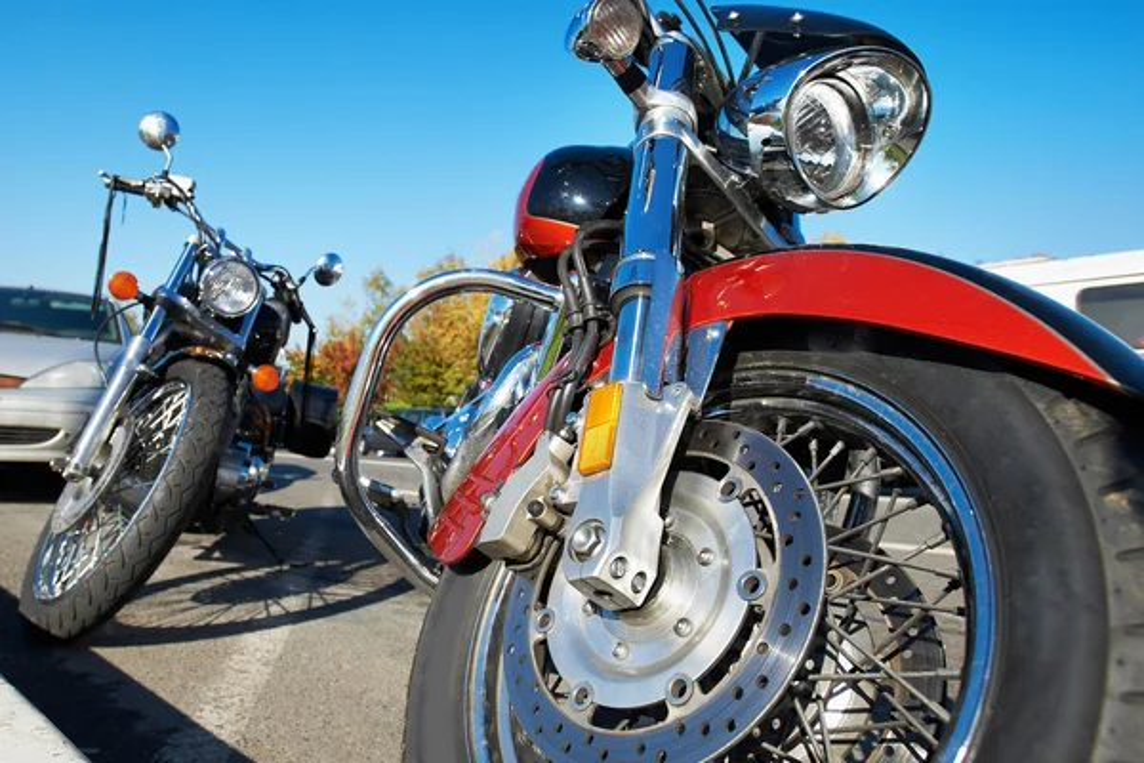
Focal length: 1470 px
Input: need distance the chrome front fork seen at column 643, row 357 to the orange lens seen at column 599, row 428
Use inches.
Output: 4 inches
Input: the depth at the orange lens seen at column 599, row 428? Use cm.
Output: 157 centimeters
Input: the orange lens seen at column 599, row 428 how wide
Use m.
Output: 0.03 meters
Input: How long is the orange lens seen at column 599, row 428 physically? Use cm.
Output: 10 centimeters
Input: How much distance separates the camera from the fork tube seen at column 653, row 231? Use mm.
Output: 1662 millimeters
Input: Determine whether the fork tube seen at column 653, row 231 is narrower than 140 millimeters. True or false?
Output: true
